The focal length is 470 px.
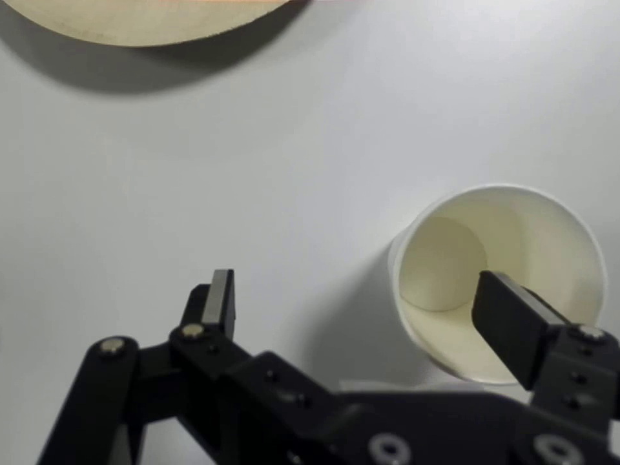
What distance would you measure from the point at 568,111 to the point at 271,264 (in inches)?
7.45

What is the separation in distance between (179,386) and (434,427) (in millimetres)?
59

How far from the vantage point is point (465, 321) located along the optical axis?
0.251m

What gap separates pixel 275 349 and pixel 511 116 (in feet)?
0.633

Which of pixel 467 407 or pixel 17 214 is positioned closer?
pixel 467 407

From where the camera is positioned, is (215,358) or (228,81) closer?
(215,358)

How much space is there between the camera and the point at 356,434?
3.06 inches

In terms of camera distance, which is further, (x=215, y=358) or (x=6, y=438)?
(x=6, y=438)

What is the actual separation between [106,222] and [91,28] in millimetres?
113

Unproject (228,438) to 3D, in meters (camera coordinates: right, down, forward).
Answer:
(-0.018, 0.044, 0.100)

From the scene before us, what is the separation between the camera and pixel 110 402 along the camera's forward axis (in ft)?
0.294

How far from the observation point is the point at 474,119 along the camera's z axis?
0.280m

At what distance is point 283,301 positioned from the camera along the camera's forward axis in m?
0.286

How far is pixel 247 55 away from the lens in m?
0.282

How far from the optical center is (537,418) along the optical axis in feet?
0.278

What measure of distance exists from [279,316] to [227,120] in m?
0.123

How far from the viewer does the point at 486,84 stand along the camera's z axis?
10.99 inches

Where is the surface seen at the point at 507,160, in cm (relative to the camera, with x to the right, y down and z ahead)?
(11.2, -4.1, 28.0)

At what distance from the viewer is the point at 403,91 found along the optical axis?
281mm

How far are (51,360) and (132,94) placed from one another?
0.580ft

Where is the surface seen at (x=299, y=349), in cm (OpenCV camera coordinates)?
(-0.7, 7.1, 28.7)
